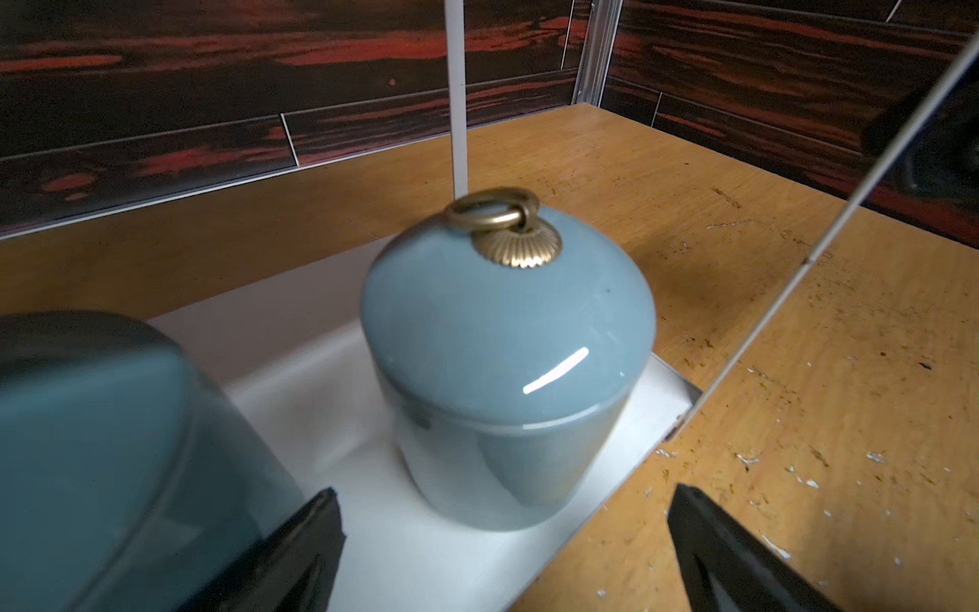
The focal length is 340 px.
lateral and vertical TCP move to the blue canister located at x=508, y=313 (metres; use signs: + is right and up) = [0.001, 0.056]
the blue canister located at x=508, y=313 depth from viewpoint (metres) = 0.070
